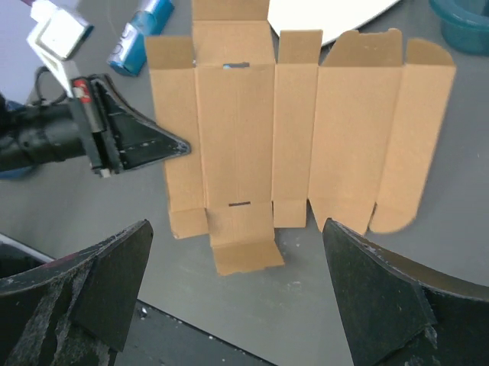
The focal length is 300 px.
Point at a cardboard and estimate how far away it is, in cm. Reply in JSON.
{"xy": [286, 133], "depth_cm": 36.8}
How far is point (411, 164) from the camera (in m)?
0.354
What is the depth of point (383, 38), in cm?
30.1
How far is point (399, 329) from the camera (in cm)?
8.0
